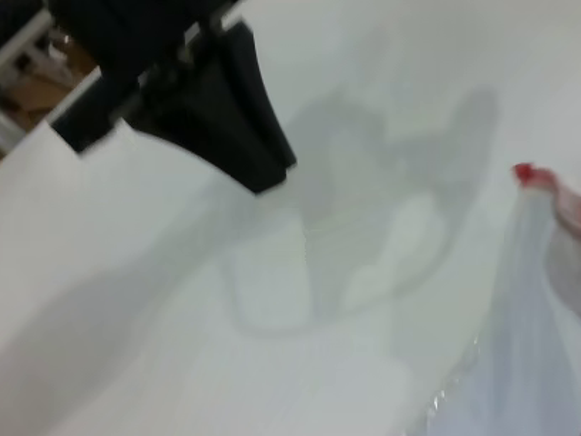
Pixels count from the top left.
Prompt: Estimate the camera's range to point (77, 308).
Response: Around 23.5 inches.

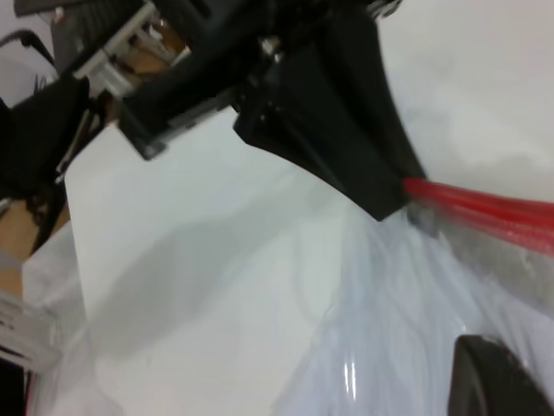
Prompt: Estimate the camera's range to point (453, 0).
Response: Around 19.4 inches.

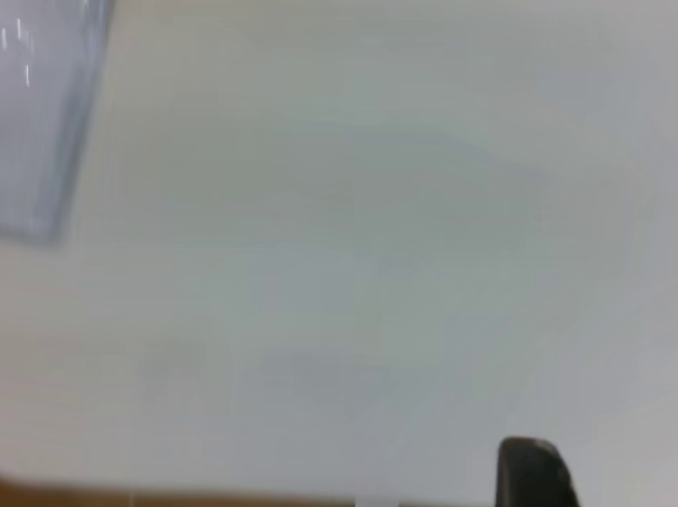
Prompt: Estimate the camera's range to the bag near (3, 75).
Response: Around 18.3 inches.

